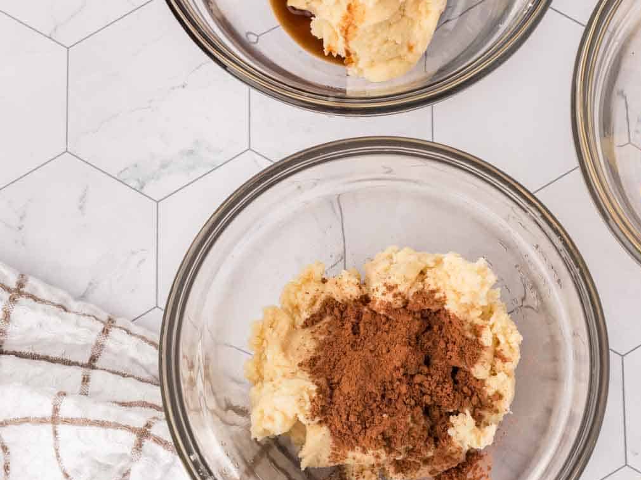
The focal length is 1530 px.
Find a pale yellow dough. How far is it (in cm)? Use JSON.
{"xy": [381, 285], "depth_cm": 60.3}
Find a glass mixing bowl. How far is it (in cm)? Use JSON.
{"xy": [345, 234], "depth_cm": 64.2}
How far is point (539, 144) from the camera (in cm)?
65.3
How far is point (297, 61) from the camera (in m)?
0.64
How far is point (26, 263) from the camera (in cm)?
66.9
